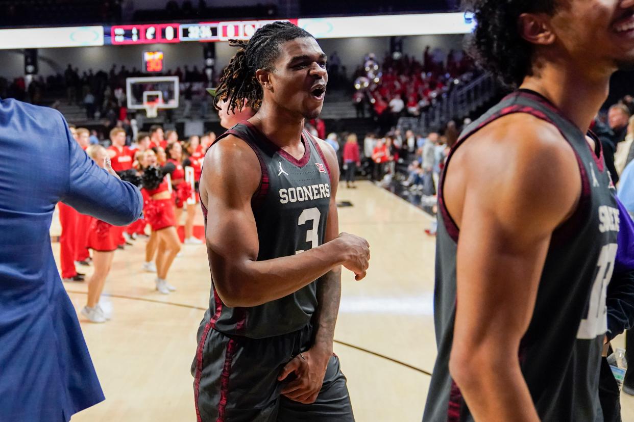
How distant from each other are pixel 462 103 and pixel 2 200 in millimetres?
20411

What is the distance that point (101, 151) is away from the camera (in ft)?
15.1

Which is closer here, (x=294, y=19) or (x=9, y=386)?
(x=9, y=386)

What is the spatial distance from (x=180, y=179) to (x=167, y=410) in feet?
15.1

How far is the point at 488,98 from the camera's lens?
20.4 meters

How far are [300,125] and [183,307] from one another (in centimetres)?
411

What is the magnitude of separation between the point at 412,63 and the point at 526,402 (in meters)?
24.2

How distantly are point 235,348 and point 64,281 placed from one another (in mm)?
5585

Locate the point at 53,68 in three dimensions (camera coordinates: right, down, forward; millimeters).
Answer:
(-10890, -5914, 25203)

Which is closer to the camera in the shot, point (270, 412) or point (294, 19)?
point (270, 412)

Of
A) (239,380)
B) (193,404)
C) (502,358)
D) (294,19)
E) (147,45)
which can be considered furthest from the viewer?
(147,45)

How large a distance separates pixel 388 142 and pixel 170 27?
7.10 metres

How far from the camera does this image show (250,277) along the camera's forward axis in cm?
170

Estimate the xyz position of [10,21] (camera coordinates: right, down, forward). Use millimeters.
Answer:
(-11264, -6969, 22422)

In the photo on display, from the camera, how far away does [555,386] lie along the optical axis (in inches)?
42.3

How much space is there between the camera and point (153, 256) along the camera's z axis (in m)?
7.68

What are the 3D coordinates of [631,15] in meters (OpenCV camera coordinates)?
(0.50, -0.31, 0.97)

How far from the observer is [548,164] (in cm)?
89

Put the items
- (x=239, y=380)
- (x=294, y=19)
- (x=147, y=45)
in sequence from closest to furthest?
(x=239, y=380), (x=294, y=19), (x=147, y=45)

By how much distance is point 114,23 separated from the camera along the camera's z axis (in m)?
21.7

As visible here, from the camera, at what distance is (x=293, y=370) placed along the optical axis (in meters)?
1.95

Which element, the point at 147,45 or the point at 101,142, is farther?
the point at 147,45

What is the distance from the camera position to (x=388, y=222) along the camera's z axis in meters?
10.7
